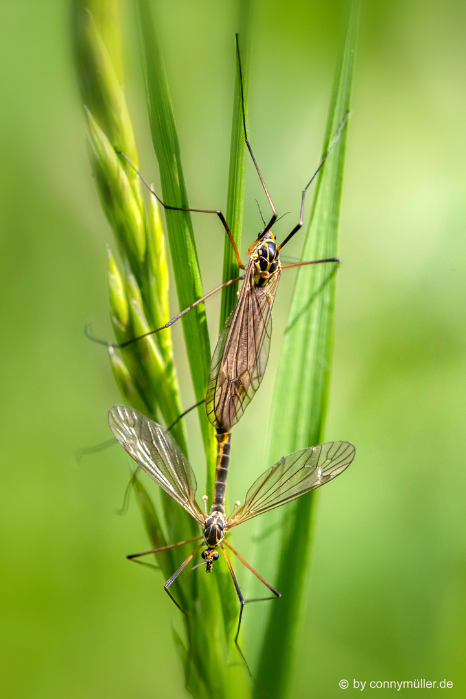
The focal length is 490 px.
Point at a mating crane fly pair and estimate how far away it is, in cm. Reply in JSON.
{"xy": [230, 404], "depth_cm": 4.5}
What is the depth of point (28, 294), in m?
0.058
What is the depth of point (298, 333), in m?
0.042
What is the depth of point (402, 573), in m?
0.052
